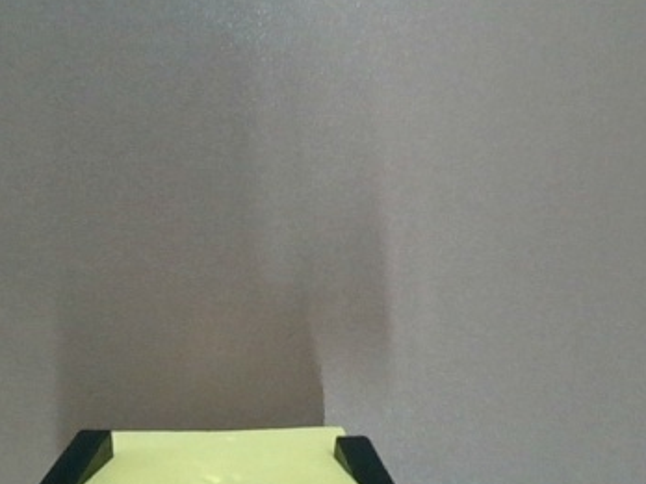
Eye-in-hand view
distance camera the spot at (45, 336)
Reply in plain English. Measured from the camera, the spot at (45, 336) is 19 centimeters away.
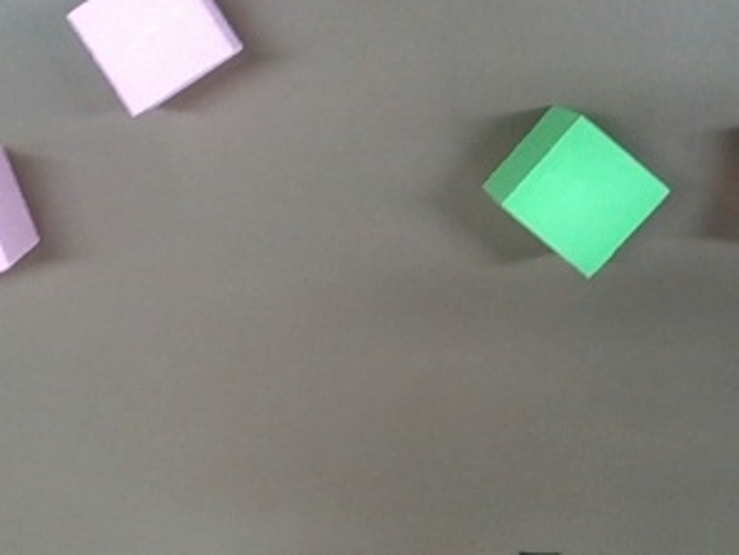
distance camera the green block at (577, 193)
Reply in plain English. Measured from the camera, the green block at (577, 193) is 50 centimeters away.
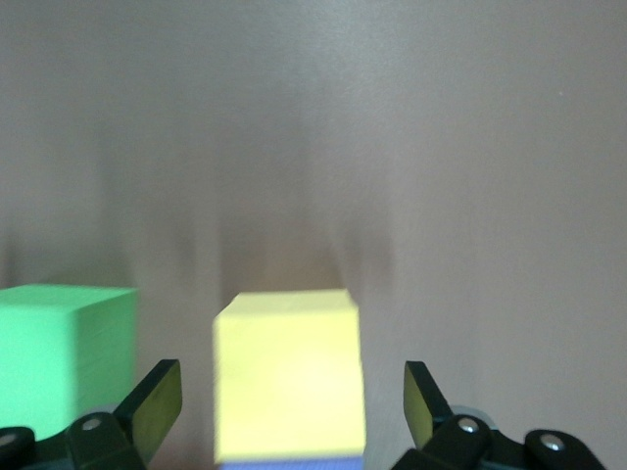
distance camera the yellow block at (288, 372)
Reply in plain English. Measured from the camera, the yellow block at (288, 372) is 15 centimeters away.
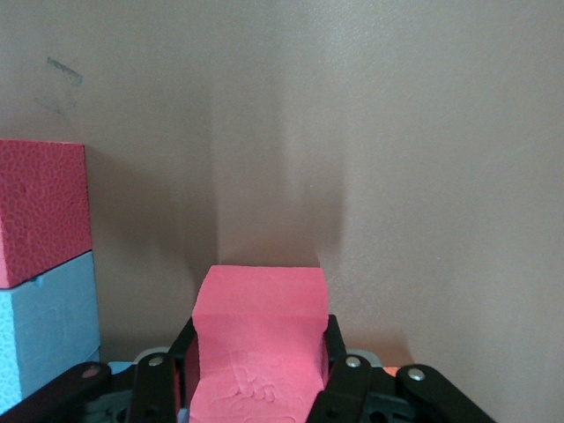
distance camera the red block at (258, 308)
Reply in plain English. Measured from the camera, the red block at (258, 308) is 14 centimeters away.
